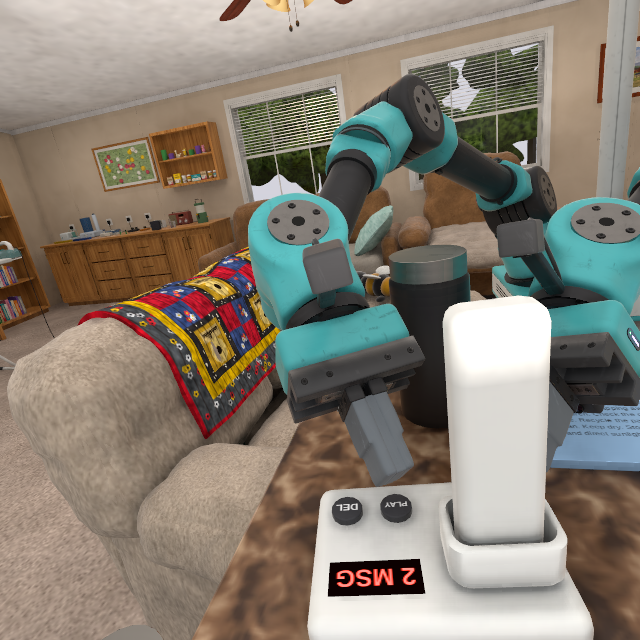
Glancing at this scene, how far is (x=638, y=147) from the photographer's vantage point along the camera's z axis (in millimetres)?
3691

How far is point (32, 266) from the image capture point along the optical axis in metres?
5.067

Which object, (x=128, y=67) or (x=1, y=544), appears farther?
(x=128, y=67)

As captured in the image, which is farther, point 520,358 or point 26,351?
point 26,351

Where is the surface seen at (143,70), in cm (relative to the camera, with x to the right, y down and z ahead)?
(-165.5, -234.0, 391.4)

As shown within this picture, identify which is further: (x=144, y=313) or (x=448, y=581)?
(x=144, y=313)

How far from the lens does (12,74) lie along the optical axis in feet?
12.074

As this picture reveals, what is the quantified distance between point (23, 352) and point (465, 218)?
422.2 cm

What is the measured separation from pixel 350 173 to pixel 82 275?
5463 mm

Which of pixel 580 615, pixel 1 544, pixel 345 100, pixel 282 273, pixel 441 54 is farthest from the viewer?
pixel 345 100

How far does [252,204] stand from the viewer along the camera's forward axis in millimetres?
4335

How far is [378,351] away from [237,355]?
40.06 inches

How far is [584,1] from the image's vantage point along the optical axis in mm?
3428

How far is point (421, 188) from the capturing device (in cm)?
424.1

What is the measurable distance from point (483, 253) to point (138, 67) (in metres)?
3.509

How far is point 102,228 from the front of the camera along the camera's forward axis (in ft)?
17.590

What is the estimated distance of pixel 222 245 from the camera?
469.3cm

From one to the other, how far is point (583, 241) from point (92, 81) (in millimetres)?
4941

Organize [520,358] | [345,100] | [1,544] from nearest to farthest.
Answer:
[520,358] → [1,544] → [345,100]

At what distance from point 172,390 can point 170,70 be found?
4064 mm

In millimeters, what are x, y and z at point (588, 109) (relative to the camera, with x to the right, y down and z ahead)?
(2368, -1856, 3680)

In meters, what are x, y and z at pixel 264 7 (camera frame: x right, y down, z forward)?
(-0.411, -2.313, 3.089)

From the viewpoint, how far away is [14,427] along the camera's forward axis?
97.63 inches
